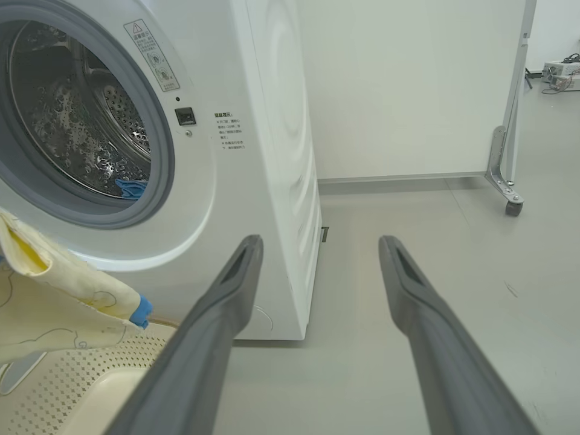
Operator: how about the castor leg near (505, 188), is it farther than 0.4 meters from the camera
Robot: Yep
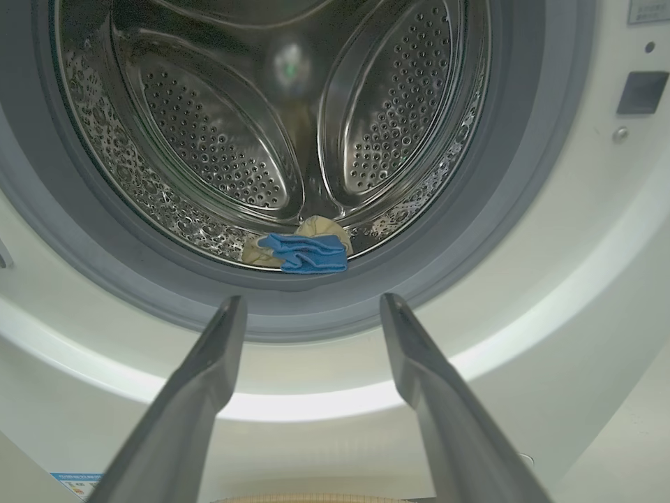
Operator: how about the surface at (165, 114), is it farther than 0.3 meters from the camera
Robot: Yep
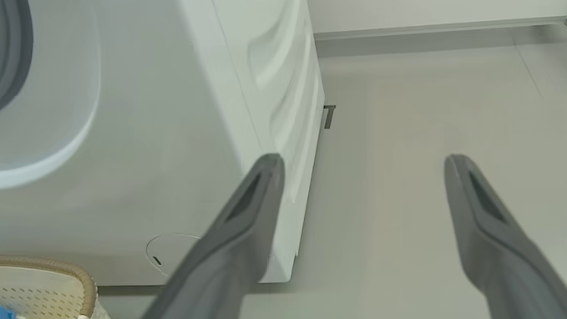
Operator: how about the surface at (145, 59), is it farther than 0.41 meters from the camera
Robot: Nope
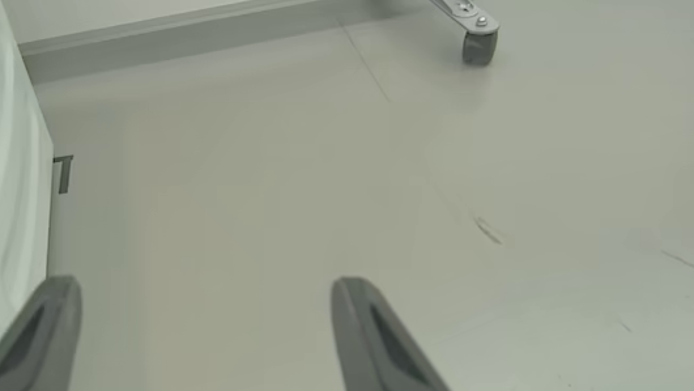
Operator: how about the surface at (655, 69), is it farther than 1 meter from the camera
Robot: Nope
